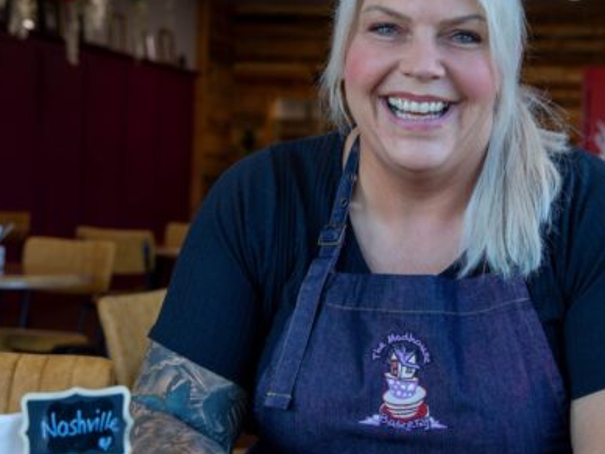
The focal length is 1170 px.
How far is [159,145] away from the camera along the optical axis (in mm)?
13753

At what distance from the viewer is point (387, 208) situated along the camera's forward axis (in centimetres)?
173

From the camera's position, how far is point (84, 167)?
12.1 meters

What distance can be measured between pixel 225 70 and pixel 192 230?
13583mm

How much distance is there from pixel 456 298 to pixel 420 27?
1.27ft

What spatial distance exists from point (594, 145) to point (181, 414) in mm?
6460

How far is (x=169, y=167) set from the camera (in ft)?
46.0

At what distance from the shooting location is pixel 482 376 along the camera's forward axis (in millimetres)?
1534

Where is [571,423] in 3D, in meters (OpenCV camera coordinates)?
(0.36, 0.26, 1.55)

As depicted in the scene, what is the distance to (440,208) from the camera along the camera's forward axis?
67.5 inches

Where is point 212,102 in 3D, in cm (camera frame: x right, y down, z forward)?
(-113, -158, 1485)

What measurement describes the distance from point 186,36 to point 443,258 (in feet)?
42.5

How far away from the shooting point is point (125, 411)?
1152mm

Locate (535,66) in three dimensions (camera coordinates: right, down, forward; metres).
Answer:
(0.39, -0.27, 1.96)

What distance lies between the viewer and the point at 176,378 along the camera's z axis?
1.65m

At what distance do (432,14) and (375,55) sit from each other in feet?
0.34

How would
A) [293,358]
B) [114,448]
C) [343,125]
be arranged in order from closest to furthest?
[114,448]
[293,358]
[343,125]

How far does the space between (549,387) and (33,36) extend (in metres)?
10.0

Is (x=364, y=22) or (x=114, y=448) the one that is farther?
(x=364, y=22)

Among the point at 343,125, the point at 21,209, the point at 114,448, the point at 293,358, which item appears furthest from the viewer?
the point at 21,209

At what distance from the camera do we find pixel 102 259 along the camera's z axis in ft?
19.4

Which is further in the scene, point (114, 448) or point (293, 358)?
point (293, 358)
